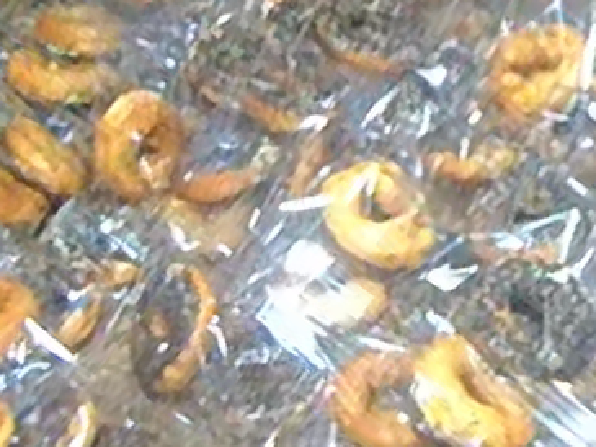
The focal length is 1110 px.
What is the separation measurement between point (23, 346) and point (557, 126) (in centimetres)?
44.8

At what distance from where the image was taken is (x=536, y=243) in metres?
0.81

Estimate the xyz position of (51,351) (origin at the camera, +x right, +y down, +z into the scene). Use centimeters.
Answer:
(-18.2, 9.4, 80.7)

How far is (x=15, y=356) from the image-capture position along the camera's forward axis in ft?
2.66

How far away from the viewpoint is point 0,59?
1053 millimetres

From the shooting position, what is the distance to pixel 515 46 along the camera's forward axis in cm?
96.0

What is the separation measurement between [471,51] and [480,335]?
312 millimetres

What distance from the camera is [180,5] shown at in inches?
41.60

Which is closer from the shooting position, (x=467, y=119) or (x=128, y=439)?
(x=128, y=439)

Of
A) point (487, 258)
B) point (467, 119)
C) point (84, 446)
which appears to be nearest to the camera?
point (84, 446)

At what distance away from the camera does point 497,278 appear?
0.80 meters

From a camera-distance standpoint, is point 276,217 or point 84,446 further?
point 276,217

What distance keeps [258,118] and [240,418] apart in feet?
0.85

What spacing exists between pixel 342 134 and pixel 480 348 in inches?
8.93

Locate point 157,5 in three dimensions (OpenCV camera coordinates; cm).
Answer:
(-13.2, -20.5, 104.9)

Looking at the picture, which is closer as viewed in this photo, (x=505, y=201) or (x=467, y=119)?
(x=505, y=201)

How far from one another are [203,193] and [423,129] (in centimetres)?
19.1

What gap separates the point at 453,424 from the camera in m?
0.72

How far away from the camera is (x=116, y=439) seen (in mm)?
766

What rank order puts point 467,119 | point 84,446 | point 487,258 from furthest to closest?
point 467,119 → point 487,258 → point 84,446

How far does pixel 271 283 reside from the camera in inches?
33.16

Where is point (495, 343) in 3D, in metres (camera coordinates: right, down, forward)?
(0.133, 0.081, 0.763)

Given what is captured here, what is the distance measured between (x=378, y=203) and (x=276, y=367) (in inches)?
5.86
